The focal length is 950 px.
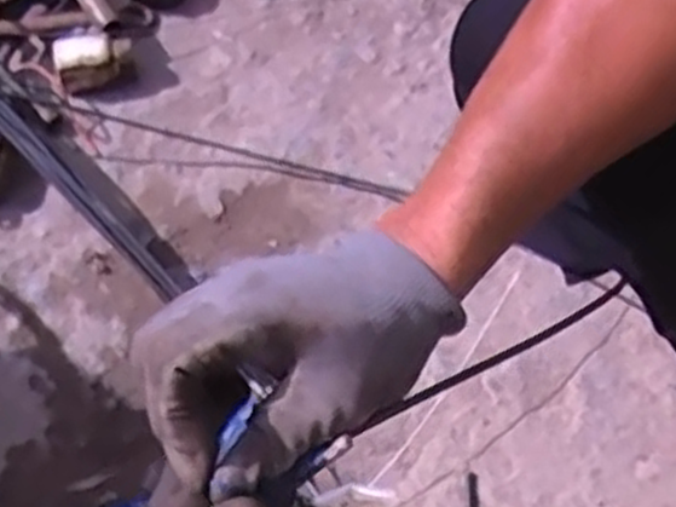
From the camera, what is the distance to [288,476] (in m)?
0.375

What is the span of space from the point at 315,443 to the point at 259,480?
1.03 inches

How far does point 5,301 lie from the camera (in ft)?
2.513

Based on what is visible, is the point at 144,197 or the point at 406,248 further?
the point at 144,197

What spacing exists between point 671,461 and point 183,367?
1.520 feet

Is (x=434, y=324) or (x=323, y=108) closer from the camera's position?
(x=434, y=324)

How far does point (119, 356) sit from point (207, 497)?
15.81 inches

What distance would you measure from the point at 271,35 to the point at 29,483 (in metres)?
0.485

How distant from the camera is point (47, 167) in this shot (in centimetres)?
78.6

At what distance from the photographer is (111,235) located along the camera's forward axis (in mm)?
779

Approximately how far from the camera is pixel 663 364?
0.753m

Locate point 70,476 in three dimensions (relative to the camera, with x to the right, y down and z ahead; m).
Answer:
(-0.196, 0.163, 0.694)

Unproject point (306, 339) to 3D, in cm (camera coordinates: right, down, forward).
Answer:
(-1.2, 3.3, 37.1)

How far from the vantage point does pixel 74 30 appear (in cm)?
89.7

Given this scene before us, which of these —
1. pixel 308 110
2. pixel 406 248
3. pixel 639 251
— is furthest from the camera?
pixel 308 110

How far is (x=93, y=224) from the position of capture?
779 millimetres

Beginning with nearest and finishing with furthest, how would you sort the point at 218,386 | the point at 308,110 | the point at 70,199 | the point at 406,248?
the point at 218,386, the point at 406,248, the point at 70,199, the point at 308,110

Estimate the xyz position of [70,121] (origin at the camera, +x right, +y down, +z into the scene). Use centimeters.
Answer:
(-24.4, -12.0, 84.7)

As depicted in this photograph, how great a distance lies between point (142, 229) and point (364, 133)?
221 mm

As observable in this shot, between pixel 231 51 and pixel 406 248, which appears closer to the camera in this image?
pixel 406 248

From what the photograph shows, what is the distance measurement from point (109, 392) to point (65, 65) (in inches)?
12.43

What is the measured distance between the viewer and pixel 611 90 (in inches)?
16.44

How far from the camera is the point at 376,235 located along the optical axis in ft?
1.375
